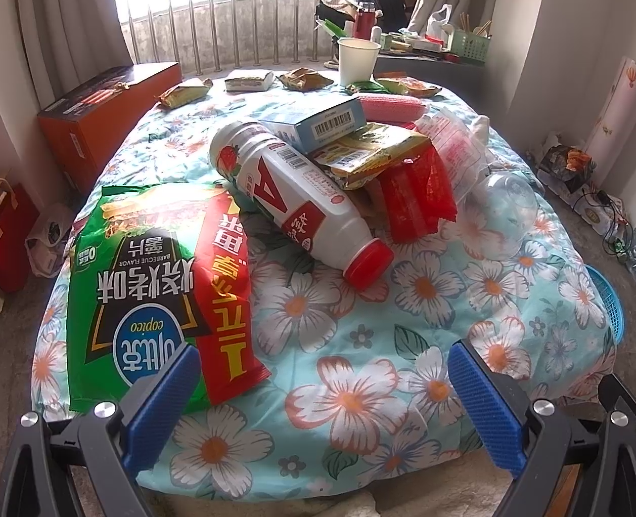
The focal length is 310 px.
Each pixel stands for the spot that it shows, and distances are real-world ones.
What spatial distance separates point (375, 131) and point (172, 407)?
10.94 inches

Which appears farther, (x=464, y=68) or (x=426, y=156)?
(x=464, y=68)

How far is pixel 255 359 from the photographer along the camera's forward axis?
0.637ft

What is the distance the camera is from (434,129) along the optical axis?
0.280 m

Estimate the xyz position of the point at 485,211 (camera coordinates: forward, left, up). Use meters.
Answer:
(0.309, -0.186, 0.053)

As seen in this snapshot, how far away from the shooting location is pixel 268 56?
2.012 metres

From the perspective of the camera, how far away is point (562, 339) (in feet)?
0.686

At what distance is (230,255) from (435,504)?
0.254m

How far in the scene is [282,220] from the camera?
244 mm

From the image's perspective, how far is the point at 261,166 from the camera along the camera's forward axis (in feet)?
0.811

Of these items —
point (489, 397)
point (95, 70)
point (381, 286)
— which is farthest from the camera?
point (95, 70)

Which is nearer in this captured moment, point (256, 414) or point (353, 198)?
point (256, 414)

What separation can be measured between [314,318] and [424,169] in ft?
0.506

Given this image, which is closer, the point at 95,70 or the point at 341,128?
the point at 341,128

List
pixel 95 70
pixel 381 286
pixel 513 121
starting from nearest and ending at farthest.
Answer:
pixel 381 286, pixel 95 70, pixel 513 121

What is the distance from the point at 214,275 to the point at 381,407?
0.136m

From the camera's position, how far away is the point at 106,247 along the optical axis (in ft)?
0.613

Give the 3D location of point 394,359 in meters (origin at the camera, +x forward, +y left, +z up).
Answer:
(0.210, -0.054, -0.073)

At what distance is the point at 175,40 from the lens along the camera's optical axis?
167.4cm

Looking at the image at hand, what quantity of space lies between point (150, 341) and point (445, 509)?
0.842ft

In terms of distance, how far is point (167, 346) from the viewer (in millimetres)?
166

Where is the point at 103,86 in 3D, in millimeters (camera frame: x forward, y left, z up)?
(833, 820, 651)

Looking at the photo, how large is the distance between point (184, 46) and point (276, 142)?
2.283 metres
